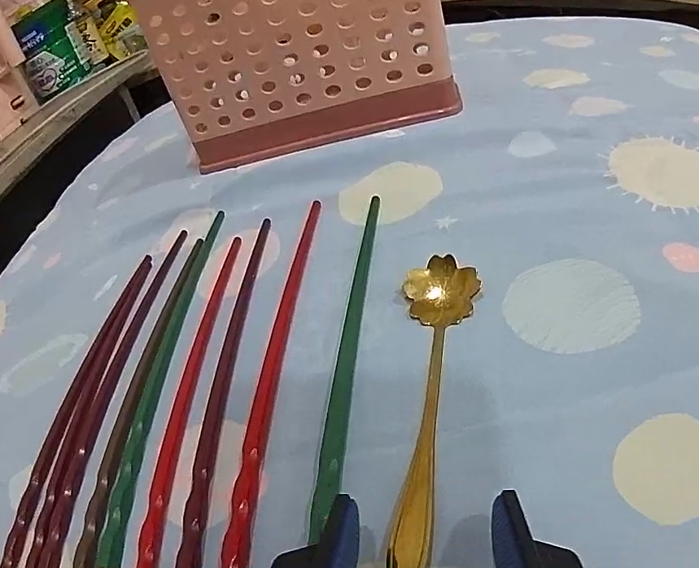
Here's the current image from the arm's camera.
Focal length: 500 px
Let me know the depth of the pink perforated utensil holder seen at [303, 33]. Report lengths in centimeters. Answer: 28.0 centimeters
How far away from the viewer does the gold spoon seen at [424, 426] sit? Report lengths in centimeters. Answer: 15.0 centimeters
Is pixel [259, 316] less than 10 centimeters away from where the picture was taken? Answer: no
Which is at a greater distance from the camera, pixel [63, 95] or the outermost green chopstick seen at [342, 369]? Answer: pixel [63, 95]
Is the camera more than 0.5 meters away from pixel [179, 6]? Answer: no
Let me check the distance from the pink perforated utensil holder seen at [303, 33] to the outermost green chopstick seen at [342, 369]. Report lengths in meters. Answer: 0.213 meters
